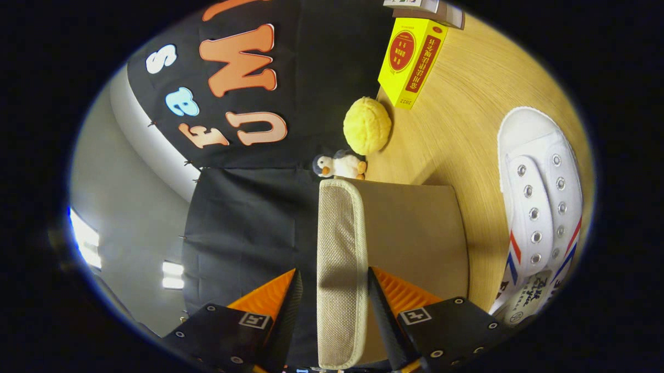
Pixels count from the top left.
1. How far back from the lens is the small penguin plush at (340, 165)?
66.9 cm.
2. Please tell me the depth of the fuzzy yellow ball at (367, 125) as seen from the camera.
41.0 cm.
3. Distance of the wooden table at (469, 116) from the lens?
15.9 cm.
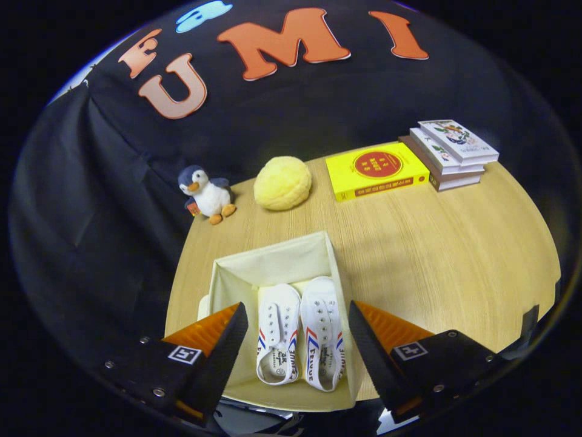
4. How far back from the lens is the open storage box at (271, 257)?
27.9 cm.
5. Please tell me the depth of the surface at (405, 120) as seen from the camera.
54.0 cm.
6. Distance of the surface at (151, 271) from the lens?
75.9 cm.
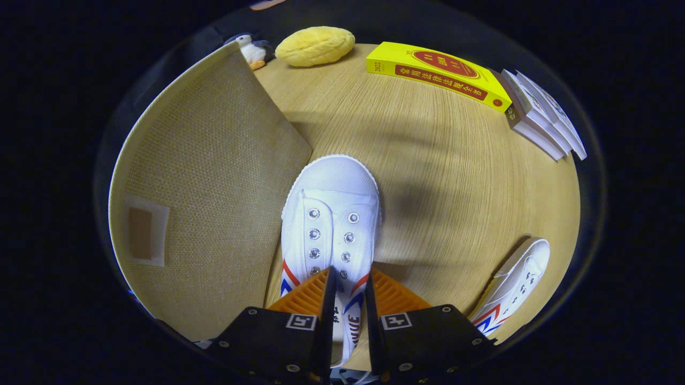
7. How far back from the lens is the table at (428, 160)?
16.9 cm.
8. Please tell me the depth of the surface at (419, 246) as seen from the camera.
14.6 cm.
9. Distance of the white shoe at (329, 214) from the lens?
13.6 cm.
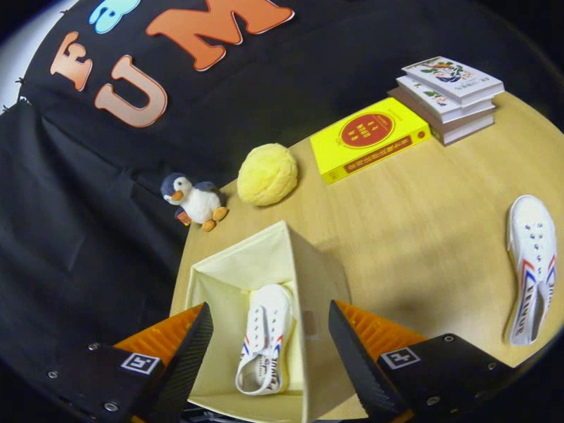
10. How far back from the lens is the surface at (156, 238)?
95.2 cm.
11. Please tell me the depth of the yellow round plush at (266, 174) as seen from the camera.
48.4 cm.
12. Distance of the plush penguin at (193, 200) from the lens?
62.0 cm.
